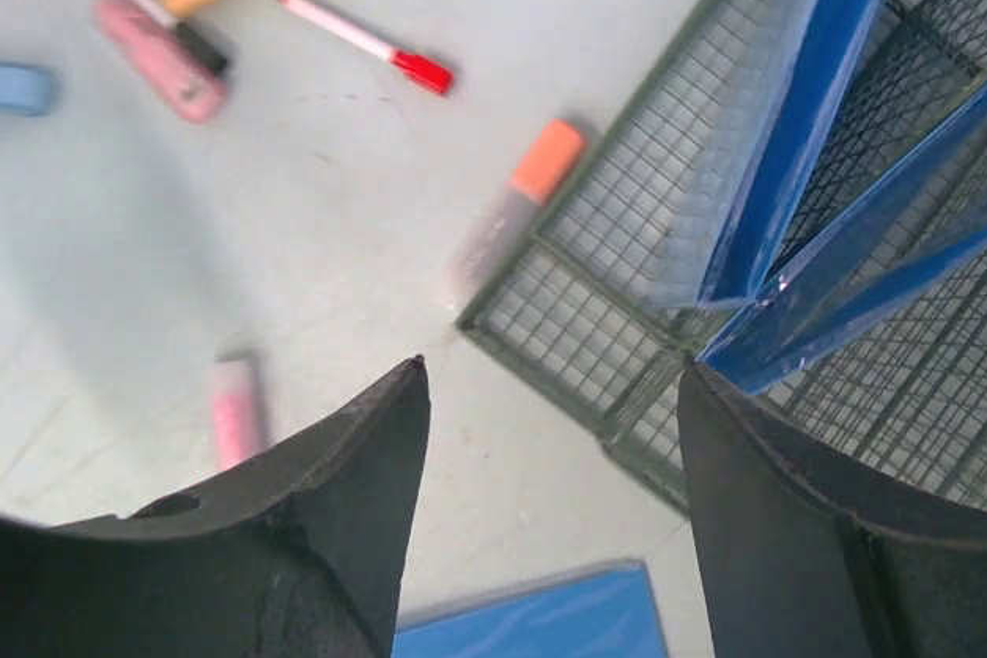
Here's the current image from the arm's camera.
**What distance lies between the pink highlighter near column 180, row 81 and the tips of the gripper? Use a full sentence.**
The fingertips are 13 inches from the pink highlighter near column 180, row 81.

**distance from camera to the red-capped marker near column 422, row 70? Tell me briefly.**
Approximately 15 inches.

**quick check: the red-capped marker left or right of the tool tip
Tell me briefly.**
I'm going with left.

